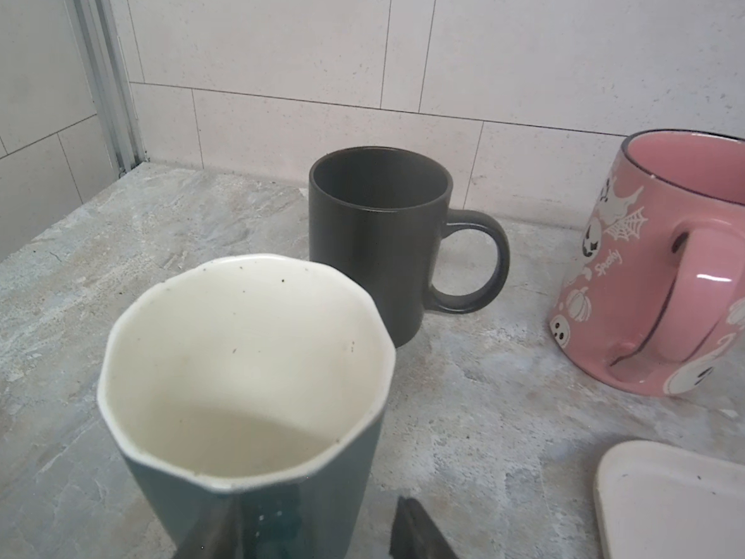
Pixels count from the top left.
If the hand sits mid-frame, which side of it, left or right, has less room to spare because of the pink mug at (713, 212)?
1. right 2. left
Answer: 1
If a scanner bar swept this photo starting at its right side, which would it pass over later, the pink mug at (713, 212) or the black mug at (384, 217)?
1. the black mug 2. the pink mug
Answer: 1
